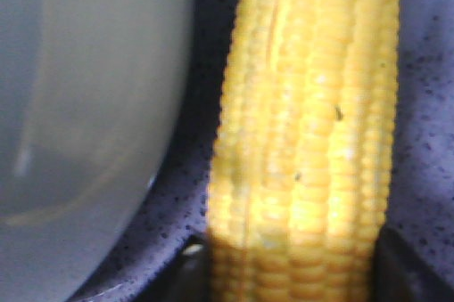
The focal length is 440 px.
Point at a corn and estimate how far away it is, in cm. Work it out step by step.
Location: (303, 118)
Endpoints: (214, 147), (391, 161)
Size in pixels = √((391 − 214)² + (161 − 147)²) = 178 px
True size ≈ 4.3 cm
Distance = focal length × true size / size in pixels = 440 × 4.3 / 178 = 10.6 cm
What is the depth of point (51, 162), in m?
0.089
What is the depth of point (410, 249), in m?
0.100
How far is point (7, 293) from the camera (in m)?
0.103
